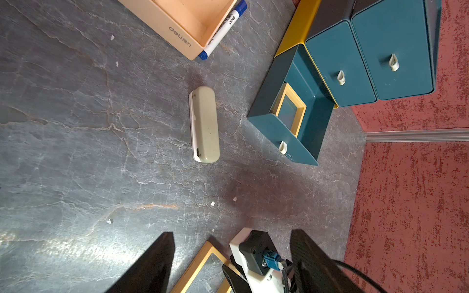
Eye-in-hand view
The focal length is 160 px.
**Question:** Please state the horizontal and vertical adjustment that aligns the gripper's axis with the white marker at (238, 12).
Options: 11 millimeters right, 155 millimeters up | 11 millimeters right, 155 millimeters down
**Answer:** 11 millimeters right, 155 millimeters up

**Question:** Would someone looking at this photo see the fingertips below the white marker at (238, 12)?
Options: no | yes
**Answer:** yes

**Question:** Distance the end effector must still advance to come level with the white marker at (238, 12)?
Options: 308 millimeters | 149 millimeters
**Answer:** 308 millimeters

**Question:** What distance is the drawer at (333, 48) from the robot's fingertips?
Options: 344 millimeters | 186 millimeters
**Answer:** 344 millimeters

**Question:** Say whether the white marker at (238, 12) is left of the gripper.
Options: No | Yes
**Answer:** No

